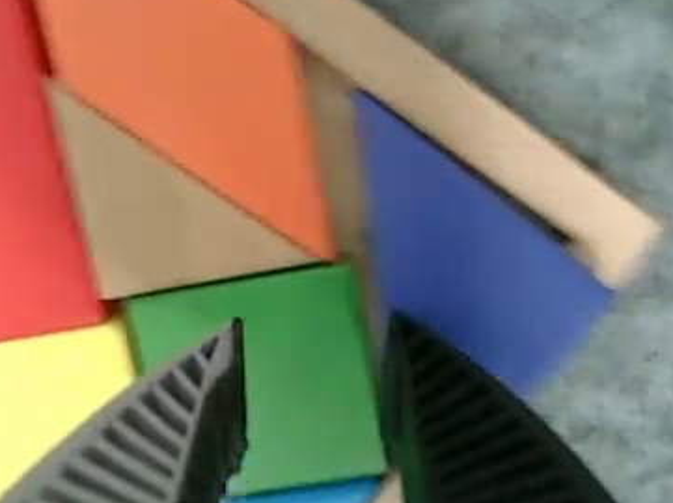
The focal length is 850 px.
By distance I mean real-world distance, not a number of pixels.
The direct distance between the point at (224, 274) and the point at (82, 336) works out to 2 centimetres.
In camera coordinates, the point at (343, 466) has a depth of 13 centimetres.
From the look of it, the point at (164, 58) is 11 centimetres from the camera.
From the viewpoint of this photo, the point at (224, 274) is 12 centimetres away.
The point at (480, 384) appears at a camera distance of 11 centimetres.
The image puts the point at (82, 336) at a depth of 12 centimetres.
